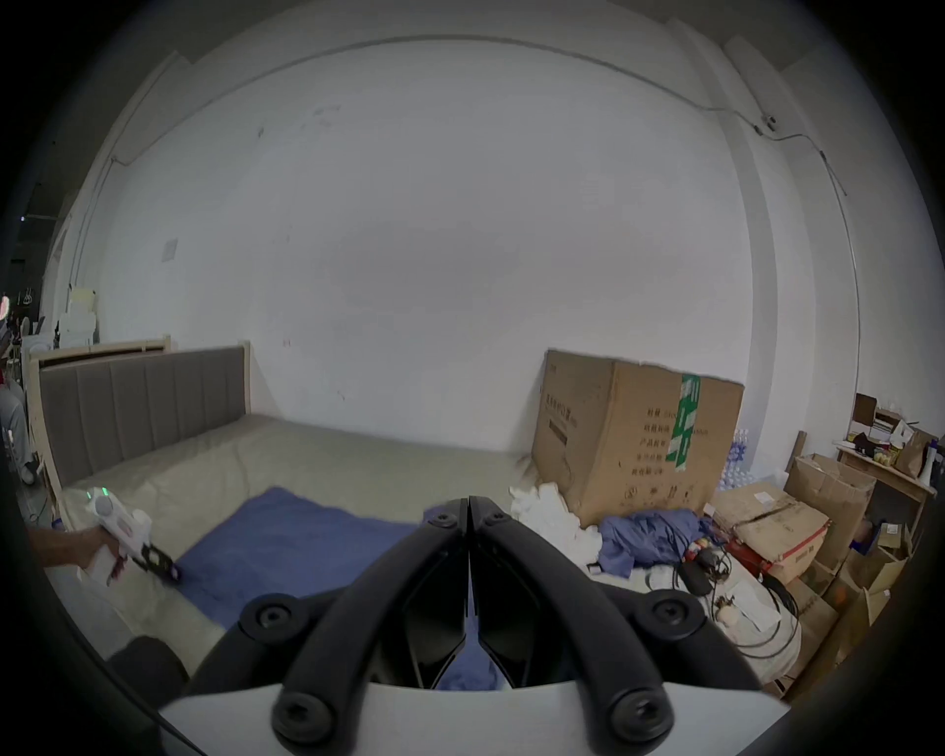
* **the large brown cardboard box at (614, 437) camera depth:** 63 cm
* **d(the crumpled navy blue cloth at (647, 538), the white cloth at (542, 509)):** 31 cm
